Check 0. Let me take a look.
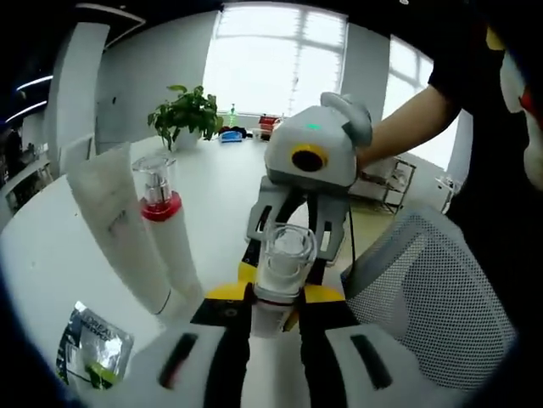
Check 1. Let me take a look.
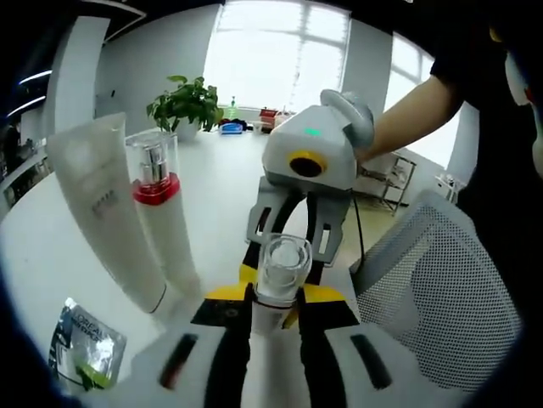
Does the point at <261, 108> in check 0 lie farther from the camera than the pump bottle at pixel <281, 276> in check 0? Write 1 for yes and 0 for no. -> 1
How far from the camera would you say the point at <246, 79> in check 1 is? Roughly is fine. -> 185 cm
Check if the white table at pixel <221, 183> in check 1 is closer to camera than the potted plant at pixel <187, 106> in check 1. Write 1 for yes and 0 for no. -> 1
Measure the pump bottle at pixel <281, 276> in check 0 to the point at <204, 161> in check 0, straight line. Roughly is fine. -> 67 cm
